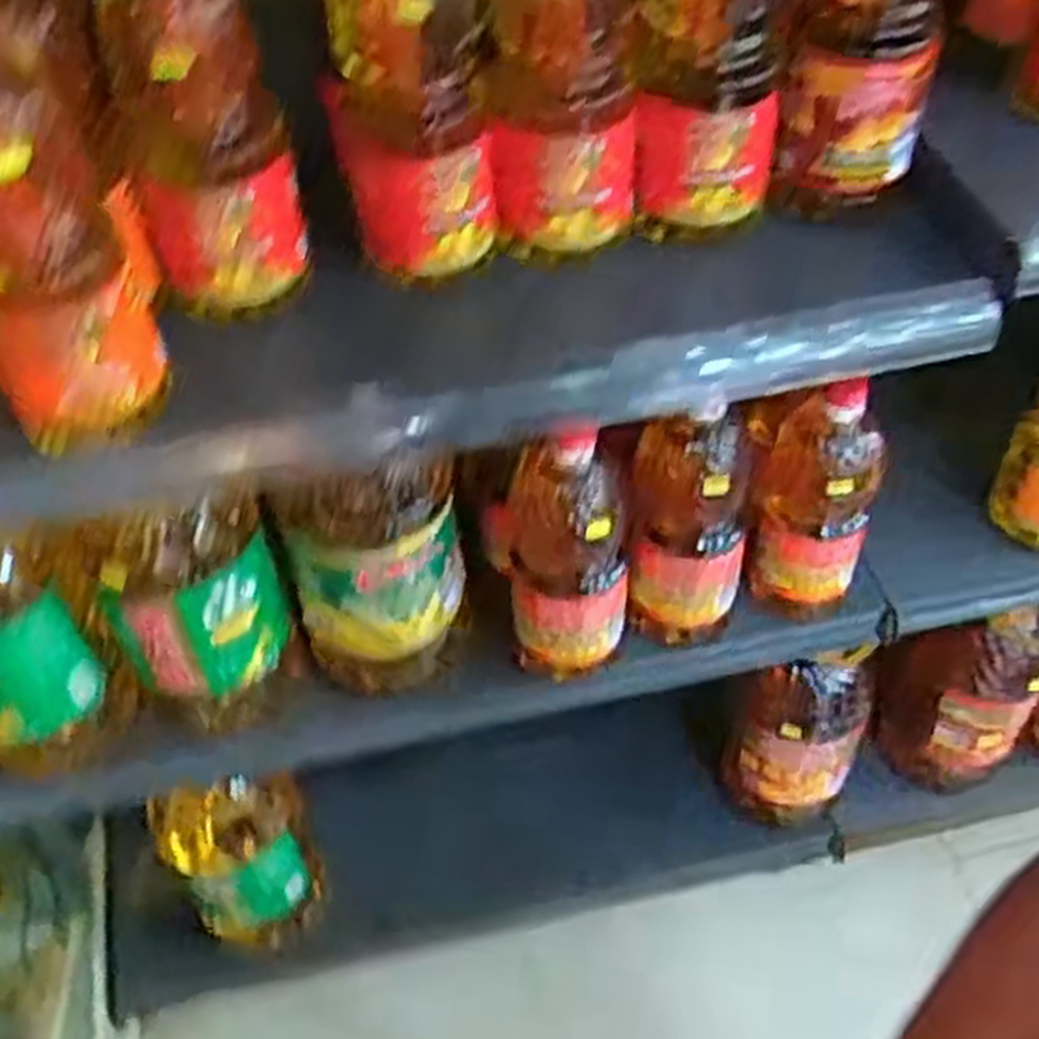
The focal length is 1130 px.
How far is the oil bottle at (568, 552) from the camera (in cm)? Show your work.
Edges: (563, 427), (571, 678)
Physical size ≈ 22.4 cm
Apparent size = √((571 - 563)² + (678 - 427)²) = 251 px
Depth = focal length · physical size / apparent size = 1130 · 22.4 / 251 = 100.8 cm
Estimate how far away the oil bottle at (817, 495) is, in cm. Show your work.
Edges: (852, 378), (786, 610)
Physical size ≈ 21.5 cm
Apparent size = √((852 - 786)² + (610 - 378)²) = 241 px
Depth = focal length · physical size / apparent size = 1130 · 21.5 / 241 = 100.8 cm
